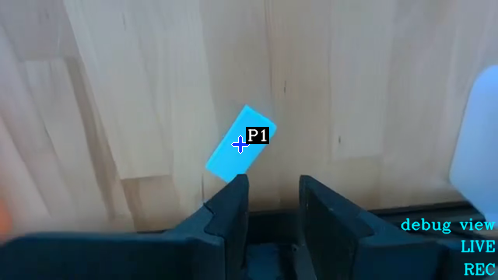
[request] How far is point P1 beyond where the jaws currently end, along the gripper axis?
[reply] approx. 9.9 centimeters
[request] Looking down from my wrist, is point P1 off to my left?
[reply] yes
